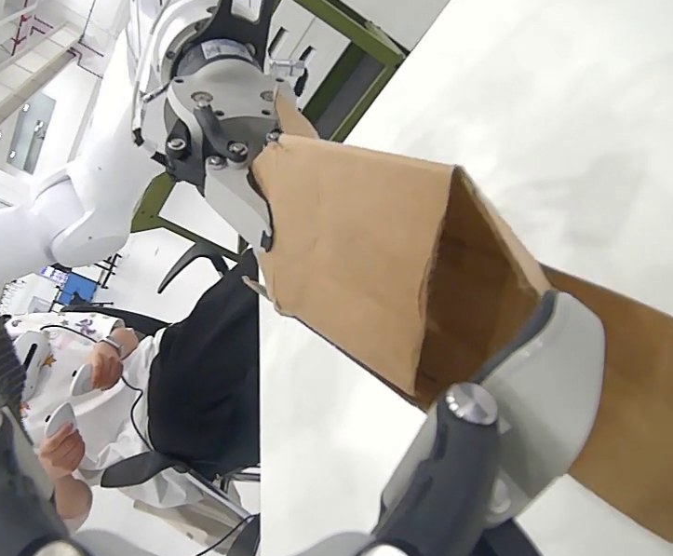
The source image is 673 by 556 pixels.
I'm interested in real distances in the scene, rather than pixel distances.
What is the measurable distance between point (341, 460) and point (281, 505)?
0.324 ft

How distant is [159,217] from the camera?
1.038m

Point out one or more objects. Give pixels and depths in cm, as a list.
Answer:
- carton wall (360, 247): 15.3 cm

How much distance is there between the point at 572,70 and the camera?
334mm

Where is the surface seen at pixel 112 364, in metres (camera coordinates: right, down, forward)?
(-0.456, 0.176, 0.844)

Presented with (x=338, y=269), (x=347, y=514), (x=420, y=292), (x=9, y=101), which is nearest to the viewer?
(x=420, y=292)

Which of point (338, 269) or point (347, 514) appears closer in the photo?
point (338, 269)

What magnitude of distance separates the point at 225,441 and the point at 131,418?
259 millimetres

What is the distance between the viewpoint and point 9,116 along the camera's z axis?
189.19 inches

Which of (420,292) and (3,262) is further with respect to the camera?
(3,262)

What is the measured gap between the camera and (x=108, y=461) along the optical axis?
830 millimetres

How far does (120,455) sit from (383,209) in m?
0.890

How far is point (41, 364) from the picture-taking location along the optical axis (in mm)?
851

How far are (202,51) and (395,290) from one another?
0.199 m

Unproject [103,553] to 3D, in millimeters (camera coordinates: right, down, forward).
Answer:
(-32, 39, 57)

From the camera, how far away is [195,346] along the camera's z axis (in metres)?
0.619

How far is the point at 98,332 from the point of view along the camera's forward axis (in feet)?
3.009

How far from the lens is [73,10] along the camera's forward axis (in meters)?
5.098
